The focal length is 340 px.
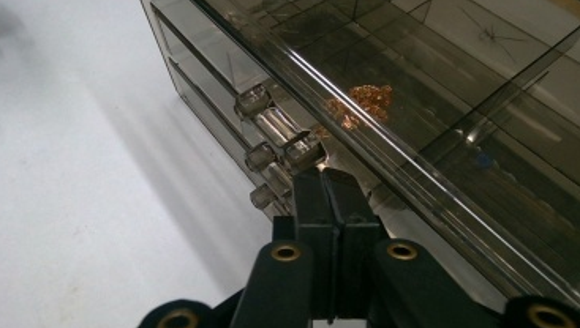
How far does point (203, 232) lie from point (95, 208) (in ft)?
0.21

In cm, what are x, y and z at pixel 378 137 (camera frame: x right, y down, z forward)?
(1.9, -0.6, 7.5)

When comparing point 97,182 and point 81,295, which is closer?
point 81,295

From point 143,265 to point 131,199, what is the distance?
40 mm

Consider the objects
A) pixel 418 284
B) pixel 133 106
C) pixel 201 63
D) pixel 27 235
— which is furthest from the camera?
pixel 133 106

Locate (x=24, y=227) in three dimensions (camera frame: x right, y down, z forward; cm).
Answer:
(-14.4, 3.5, 18.5)

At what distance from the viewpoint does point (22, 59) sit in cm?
25.3

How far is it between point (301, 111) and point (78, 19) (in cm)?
27.6

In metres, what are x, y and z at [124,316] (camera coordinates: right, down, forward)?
(-0.079, 0.073, 0.162)

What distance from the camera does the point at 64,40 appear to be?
0.26m

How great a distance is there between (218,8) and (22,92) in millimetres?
200

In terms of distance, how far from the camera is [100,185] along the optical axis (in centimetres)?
19.8

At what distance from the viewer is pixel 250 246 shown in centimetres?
17.8

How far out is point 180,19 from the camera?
15.0 centimetres

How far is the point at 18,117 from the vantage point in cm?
22.5

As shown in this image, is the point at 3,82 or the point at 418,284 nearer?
the point at 418,284

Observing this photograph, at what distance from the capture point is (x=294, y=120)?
3.60 inches

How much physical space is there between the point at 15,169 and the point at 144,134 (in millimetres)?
77

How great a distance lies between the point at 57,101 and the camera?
0.759 feet

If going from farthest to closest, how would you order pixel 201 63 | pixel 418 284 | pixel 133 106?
pixel 133 106 > pixel 201 63 > pixel 418 284

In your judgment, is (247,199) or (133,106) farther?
(133,106)

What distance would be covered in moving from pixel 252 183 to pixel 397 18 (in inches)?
5.36

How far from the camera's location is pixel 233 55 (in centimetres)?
10.8
